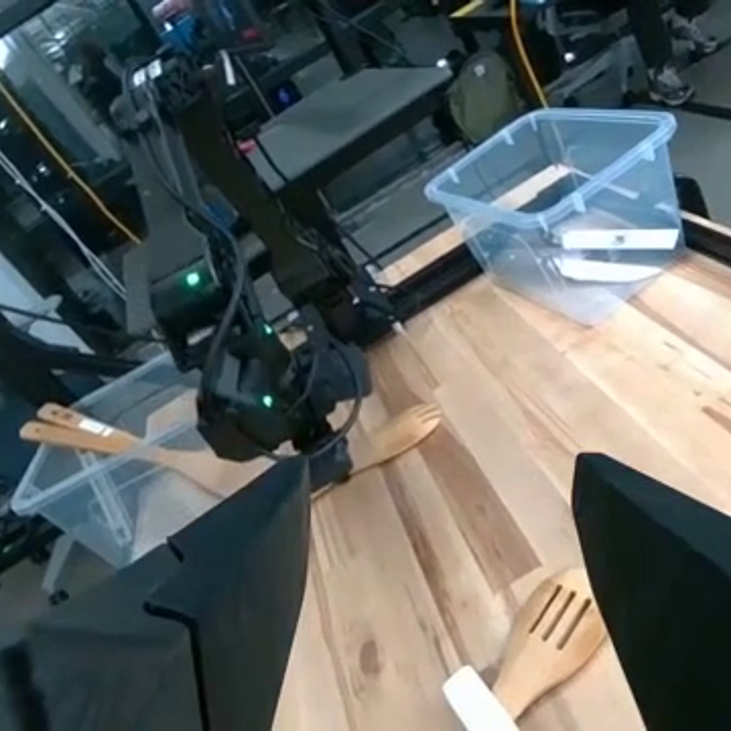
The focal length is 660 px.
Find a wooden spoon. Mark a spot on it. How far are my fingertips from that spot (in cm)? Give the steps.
Where the fingertips would meet: pixel (453, 476), depth ≈ 10.9 cm
Wooden spoon: pixel (561, 632), depth ≈ 44.4 cm
Ahead = object depth − fingertip depth = 44.4 − 10.9 = 33.5 cm
Right of the fingertips ≈ 10.6 cm
Down from the fingertips ≈ 16.3 cm
Total distance = √(ahead² + right² + down²) = √(33.5² + 10.6² + 16.3²) = 38.7 cm
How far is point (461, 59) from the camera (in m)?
3.252
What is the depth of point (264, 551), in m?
0.077
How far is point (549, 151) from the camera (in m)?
0.836
